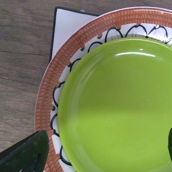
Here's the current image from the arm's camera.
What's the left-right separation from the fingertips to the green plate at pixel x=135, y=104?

The arm's lateral step to align the jaws with the green plate at pixel x=135, y=104 is 2.7 centimeters right.

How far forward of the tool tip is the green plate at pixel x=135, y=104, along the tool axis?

The green plate at pixel x=135, y=104 lies ahead of the gripper tips, along the gripper axis, by 5.1 centimeters.

